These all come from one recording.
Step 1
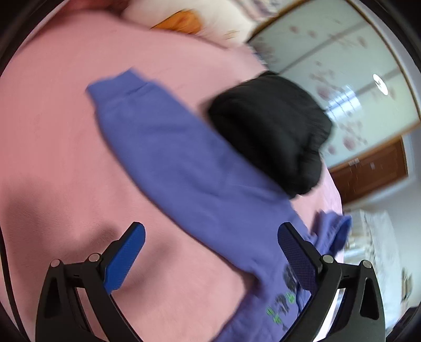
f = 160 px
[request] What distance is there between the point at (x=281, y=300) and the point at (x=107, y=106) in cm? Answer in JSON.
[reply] {"result_cm": 41.3}
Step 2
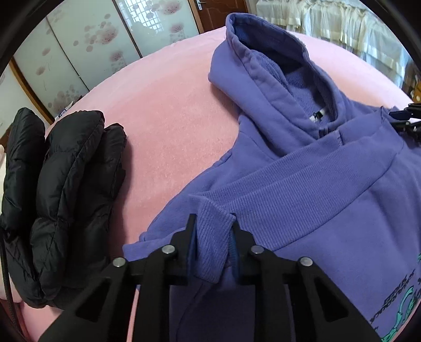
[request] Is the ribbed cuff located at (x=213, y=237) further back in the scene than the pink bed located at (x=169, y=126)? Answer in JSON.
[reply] {"result": false}
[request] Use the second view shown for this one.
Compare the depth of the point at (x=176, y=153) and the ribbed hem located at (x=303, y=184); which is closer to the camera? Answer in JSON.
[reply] {"result": "ribbed hem located at (x=303, y=184)"}
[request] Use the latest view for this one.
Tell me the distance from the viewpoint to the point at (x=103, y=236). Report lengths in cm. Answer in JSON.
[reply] {"result_cm": 13.9}
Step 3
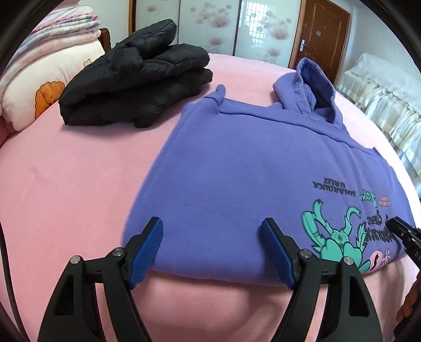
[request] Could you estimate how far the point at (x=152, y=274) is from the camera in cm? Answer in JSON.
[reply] {"result_cm": 10.1}
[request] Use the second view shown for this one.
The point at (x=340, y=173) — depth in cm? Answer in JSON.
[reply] {"result_cm": 11.2}
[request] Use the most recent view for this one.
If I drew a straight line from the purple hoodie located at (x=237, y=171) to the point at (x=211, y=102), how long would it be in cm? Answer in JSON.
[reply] {"result_cm": 11.9}
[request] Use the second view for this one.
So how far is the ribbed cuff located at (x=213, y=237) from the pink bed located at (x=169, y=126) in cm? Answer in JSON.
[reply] {"result_cm": 20.8}
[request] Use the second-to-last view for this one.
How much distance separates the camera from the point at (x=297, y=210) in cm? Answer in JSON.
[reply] {"result_cm": 11.0}
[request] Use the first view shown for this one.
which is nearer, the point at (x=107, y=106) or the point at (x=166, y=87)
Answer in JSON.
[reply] {"result": "point at (x=107, y=106)"}
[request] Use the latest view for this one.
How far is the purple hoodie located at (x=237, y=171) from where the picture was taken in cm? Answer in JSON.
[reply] {"result_cm": 14.3}
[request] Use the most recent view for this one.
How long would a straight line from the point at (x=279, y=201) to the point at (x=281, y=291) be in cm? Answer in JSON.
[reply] {"result_cm": 7.5}
